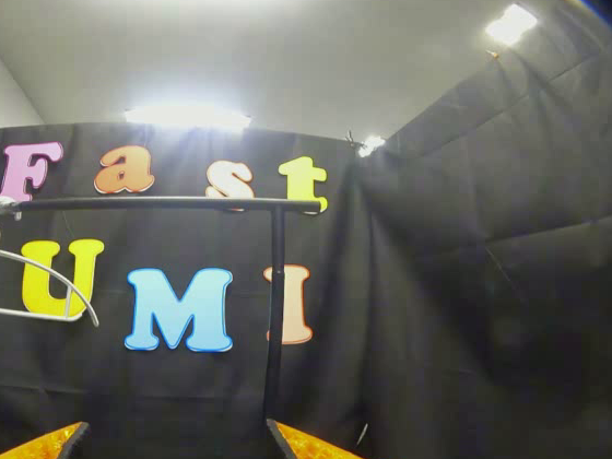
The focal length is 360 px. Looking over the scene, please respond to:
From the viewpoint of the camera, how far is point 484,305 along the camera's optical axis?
0.752 metres

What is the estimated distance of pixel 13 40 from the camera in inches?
64.73

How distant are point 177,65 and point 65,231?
2.082 metres

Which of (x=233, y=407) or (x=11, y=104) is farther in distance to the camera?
(x=11, y=104)

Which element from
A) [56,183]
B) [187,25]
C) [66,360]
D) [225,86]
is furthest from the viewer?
[225,86]

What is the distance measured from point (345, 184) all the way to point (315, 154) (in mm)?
182

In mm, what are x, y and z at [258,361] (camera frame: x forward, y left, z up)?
(998, 128, -451)

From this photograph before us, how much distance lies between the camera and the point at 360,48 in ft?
7.832

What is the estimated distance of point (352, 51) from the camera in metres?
2.424

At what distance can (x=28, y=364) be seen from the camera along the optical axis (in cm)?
71.7

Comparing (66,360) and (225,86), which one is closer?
(66,360)

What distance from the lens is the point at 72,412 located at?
711 millimetres

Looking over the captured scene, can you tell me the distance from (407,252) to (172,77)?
2.469 metres

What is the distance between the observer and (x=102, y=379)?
31.25 inches

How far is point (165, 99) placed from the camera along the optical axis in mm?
2764

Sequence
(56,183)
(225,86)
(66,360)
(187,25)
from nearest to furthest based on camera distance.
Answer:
1. (66,360)
2. (56,183)
3. (187,25)
4. (225,86)

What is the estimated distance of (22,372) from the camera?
69.7 centimetres

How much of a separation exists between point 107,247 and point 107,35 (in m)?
2.090

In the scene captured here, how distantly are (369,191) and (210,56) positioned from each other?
1.933m

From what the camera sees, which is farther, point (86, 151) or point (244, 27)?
point (244, 27)

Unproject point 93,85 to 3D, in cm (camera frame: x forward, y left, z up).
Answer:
(241.0, 165.5, 150.5)

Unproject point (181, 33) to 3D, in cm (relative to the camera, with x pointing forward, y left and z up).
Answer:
(209.2, 71.5, 165.7)

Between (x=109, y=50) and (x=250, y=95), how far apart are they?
124.5 centimetres
